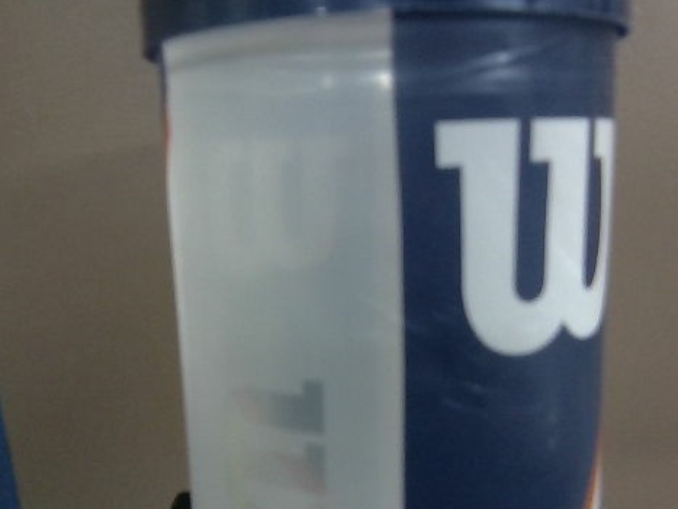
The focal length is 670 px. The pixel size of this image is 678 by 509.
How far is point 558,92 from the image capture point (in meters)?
0.090

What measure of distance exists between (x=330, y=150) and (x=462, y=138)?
17 mm

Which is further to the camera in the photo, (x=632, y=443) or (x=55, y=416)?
(x=632, y=443)

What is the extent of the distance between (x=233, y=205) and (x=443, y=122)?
0.030 m

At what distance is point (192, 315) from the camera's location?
10.1 cm

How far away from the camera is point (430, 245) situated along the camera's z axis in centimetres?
8.8

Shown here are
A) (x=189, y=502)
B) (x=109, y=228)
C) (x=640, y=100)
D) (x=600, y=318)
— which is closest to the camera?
(x=600, y=318)

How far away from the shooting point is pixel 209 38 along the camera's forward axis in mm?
90

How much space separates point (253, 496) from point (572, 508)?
0.160 feet

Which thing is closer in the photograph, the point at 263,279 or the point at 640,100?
the point at 263,279

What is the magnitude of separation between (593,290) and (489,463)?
3.1 centimetres

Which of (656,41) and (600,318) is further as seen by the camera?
(656,41)

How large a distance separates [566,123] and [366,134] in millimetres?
28

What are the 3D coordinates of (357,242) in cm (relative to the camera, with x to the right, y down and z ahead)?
(0.2, -0.1, 8.8)

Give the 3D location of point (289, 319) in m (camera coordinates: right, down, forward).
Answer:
(-0.007, 0.009, 0.091)

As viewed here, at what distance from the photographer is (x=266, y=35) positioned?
8.6 cm

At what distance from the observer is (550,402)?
0.096 m

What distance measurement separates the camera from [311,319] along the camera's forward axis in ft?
0.296

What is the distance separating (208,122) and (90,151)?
0.357ft

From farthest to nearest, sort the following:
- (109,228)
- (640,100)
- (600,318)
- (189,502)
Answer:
(640,100)
(109,228)
(189,502)
(600,318)

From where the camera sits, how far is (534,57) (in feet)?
0.288

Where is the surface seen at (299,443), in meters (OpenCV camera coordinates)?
(-0.005, 0.026, 0.093)

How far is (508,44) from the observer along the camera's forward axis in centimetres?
8.6
